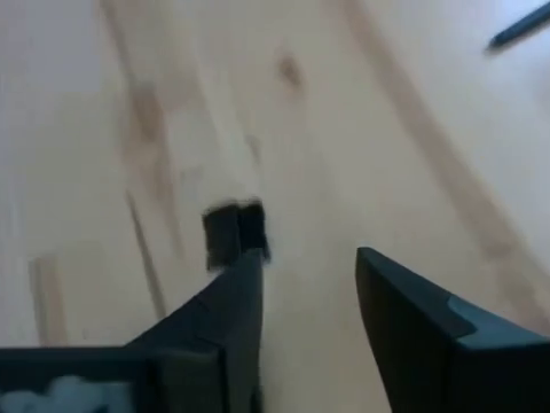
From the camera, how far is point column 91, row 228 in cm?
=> approx. 15.0 cm
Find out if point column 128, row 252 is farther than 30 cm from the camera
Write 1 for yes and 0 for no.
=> 0
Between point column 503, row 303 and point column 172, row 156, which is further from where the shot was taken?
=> point column 172, row 156
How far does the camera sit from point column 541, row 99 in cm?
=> approx. 15.6 cm
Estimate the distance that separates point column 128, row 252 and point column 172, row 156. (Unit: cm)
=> approx. 4.3 cm
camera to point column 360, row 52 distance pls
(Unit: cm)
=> approx. 17.0 cm
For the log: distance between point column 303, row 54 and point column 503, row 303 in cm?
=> approx. 13.2 cm
